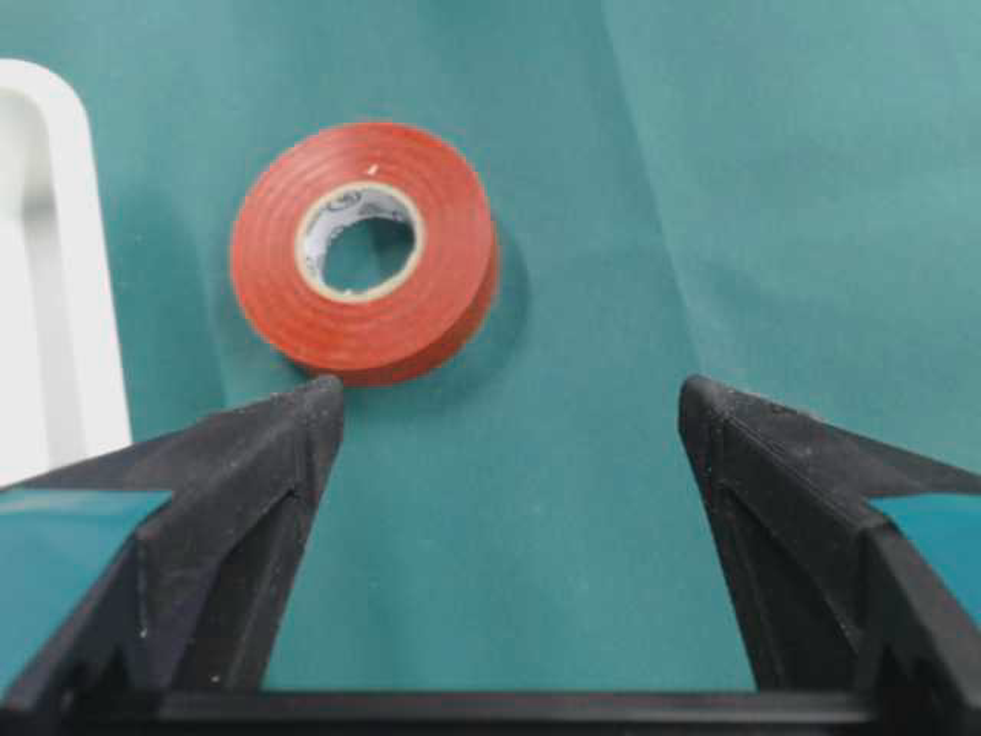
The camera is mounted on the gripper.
What is the distance between the camera and the red roll near 390,333?
26.0 centimeters
How wide is the red roll near 390,333, so I know how far to open the claw?
7.5 centimeters
